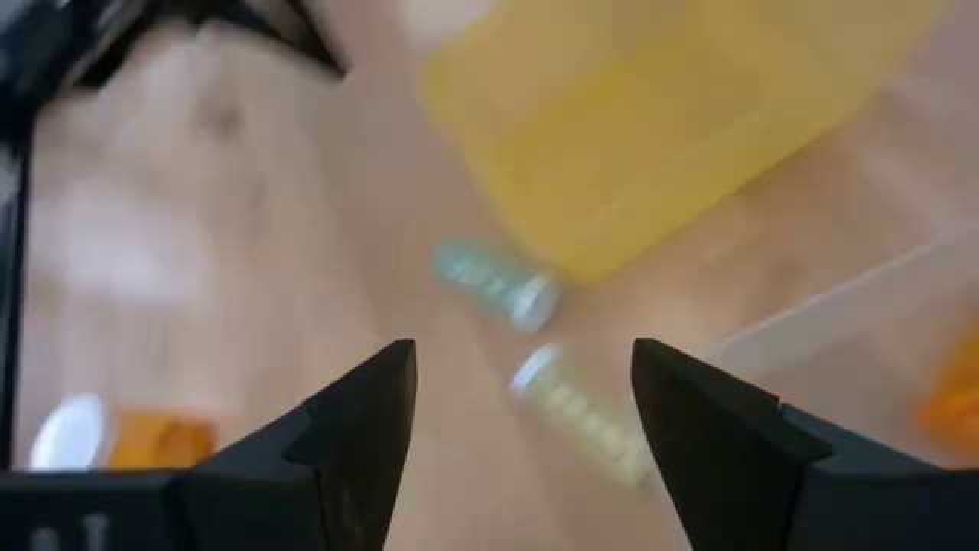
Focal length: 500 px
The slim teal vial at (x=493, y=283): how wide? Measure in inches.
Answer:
1.0 inches
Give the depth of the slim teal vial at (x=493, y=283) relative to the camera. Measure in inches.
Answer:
9.5 inches
